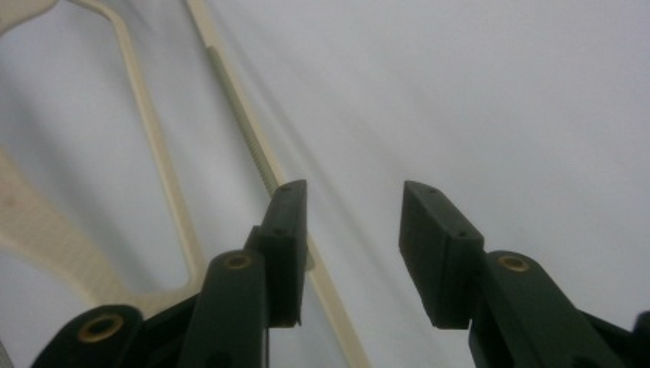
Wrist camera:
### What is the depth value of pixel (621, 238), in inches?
approx. 7.8 in

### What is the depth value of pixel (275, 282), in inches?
approx. 3.0 in

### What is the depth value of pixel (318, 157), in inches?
approx. 8.5 in

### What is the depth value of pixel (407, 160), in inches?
approx. 8.4 in

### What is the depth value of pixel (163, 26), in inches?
approx. 9.7 in

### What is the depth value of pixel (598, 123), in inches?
approx. 8.5 in

